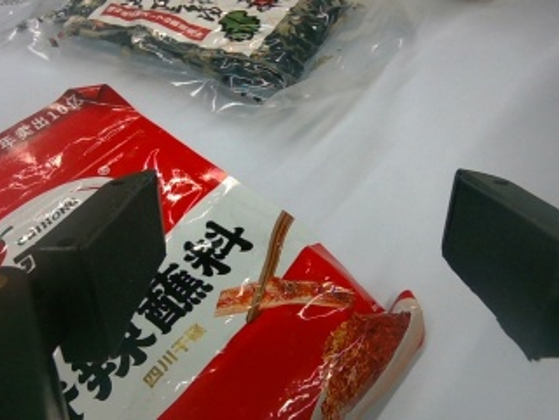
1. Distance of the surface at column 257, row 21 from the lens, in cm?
24.4 cm
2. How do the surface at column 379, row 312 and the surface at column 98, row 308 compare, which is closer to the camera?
the surface at column 98, row 308
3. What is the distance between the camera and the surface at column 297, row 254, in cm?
15.7 cm
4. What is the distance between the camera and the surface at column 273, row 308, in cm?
14.4 cm
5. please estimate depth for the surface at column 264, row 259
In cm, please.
15.9 cm
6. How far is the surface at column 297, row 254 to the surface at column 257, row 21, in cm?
16.6 cm
